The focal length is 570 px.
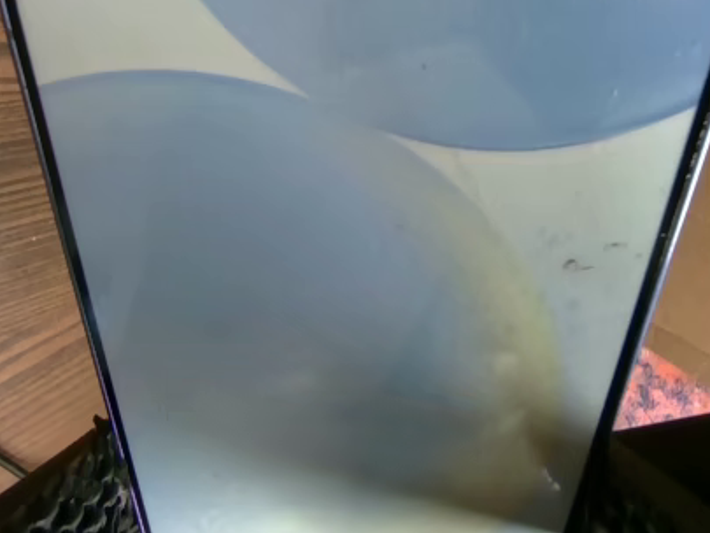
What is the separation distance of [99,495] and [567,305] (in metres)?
0.069

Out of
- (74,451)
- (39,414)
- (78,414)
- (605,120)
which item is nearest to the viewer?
(605,120)

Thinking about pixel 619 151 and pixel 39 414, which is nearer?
pixel 619 151

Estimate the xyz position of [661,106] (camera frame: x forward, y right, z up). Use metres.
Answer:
(0.060, 0.033, 0.017)

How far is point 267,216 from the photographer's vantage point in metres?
0.071

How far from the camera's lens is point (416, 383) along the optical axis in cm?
8.0

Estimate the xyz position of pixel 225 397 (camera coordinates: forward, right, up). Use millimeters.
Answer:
(84, -19, -19)

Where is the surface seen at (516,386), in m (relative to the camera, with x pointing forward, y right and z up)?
(0.079, 0.022, -0.017)

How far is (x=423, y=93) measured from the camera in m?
0.062

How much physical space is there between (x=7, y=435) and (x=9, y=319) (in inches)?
2.85

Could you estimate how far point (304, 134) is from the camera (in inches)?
2.57

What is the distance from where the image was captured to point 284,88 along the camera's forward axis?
6.3cm

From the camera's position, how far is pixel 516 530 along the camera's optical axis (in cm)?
9.2

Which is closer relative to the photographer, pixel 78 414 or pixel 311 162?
pixel 311 162

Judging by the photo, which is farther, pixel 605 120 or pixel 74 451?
pixel 74 451

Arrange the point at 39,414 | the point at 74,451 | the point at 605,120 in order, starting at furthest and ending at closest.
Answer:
1. the point at 39,414
2. the point at 74,451
3. the point at 605,120

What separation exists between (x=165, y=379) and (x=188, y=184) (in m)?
0.030

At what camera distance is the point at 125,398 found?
85mm

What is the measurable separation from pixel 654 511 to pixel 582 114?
0.051 m

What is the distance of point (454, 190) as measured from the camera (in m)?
0.067

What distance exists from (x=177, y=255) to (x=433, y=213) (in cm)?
3.3

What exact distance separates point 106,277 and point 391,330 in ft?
0.128

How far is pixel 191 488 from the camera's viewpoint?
92mm
